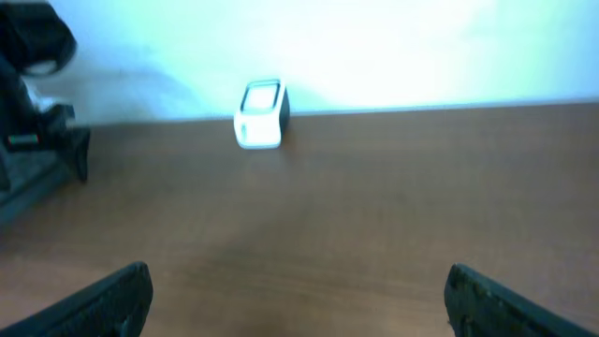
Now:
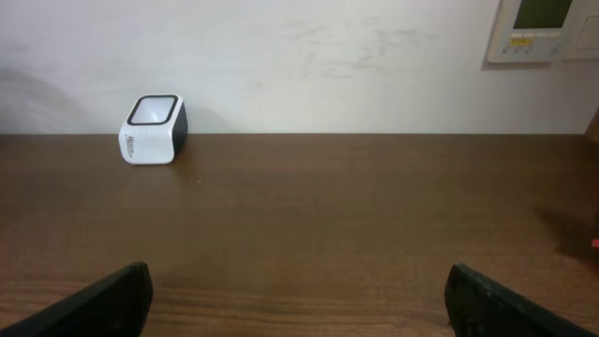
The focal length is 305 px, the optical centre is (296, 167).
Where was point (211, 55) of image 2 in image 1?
[309, 40]
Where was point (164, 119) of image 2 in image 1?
[270, 106]
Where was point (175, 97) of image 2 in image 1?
[278, 85]
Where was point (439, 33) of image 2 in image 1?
out of view
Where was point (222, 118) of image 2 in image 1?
[320, 99]
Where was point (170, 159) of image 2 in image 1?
[278, 144]
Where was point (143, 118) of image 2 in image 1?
[253, 105]
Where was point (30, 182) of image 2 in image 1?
[172, 164]
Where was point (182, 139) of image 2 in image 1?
[286, 124]
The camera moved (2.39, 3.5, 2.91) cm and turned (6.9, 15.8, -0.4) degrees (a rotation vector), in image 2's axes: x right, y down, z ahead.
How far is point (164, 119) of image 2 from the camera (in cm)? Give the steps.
Same point in image 1: (270, 106)
Lens distortion: small
Without the rotation = (270, 106) rotated by (-6.9, -15.8, 0.4) degrees = (182, 141)
Shift in y = 141 - 119 = 22 px
Pixels from centre = 141 - 167 = -26 px
Depth = (focal length * move down - pixels from centre * move ahead) / shift = (305 * 3.5 - (-26) * 2.91) / 22 = (1067.5 - (-75.66)) / 22 = 1143.16 / 22 = 52.0 cm
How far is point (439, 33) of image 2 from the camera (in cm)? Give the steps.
Same point in image 1: out of view, so can't triangulate
Estimated depth ≈ 54.0 cm
